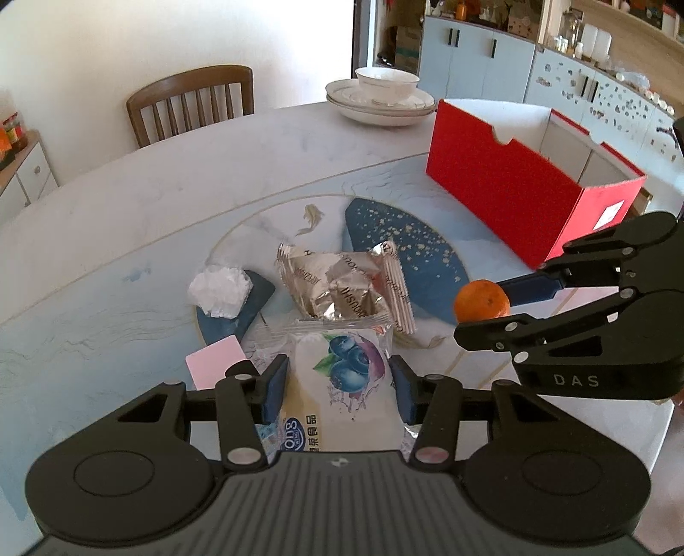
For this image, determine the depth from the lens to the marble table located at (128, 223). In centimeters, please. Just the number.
33.1

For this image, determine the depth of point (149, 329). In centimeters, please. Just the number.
23.8

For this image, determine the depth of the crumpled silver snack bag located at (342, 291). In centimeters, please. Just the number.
21.3

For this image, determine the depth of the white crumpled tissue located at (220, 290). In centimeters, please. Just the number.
23.0

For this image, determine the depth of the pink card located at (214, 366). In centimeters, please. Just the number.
21.0

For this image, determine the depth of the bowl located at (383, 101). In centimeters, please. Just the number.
49.4

